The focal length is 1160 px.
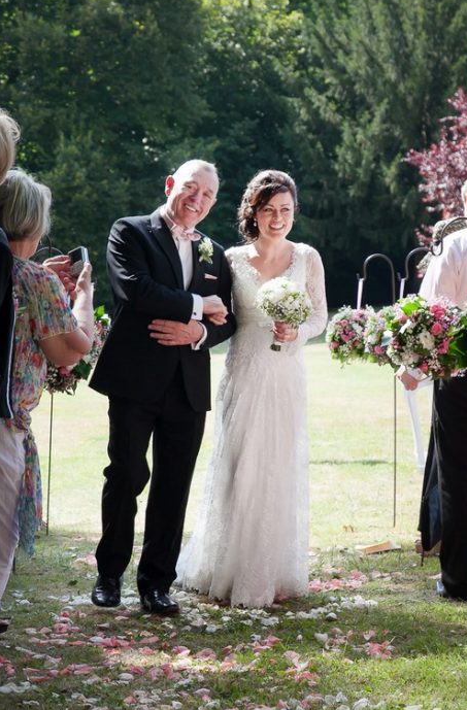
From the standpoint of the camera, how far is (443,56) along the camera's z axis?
38.0m

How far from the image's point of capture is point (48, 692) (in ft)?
15.9

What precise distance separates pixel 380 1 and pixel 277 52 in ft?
16.4

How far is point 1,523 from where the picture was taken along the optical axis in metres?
4.80

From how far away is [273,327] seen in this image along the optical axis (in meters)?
6.63

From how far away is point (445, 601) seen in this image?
662 centimetres

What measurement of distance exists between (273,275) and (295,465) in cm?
113

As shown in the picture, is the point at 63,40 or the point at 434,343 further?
the point at 63,40

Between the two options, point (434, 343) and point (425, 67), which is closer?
point (434, 343)

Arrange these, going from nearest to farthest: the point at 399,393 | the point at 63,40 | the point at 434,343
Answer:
the point at 434,343 < the point at 399,393 < the point at 63,40

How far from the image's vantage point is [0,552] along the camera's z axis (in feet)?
15.8

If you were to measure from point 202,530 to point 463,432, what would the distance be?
5.38 ft

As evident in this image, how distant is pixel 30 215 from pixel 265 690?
2.26m

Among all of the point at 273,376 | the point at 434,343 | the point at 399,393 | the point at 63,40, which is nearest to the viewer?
the point at 434,343

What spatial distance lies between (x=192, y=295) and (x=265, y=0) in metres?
38.9

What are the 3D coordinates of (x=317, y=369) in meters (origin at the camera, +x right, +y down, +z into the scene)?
(1.81, 0.31, 25.18)

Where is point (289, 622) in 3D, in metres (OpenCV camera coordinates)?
(0.29, 1.42, 6.15)

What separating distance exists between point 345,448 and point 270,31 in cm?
3140

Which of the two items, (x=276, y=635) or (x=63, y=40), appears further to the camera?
(x=63, y=40)

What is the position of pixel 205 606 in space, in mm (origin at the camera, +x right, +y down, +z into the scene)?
(-156, 1406, 6511)

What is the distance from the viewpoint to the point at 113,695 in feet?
16.1

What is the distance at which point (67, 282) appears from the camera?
5.66m

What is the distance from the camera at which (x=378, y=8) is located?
128 ft
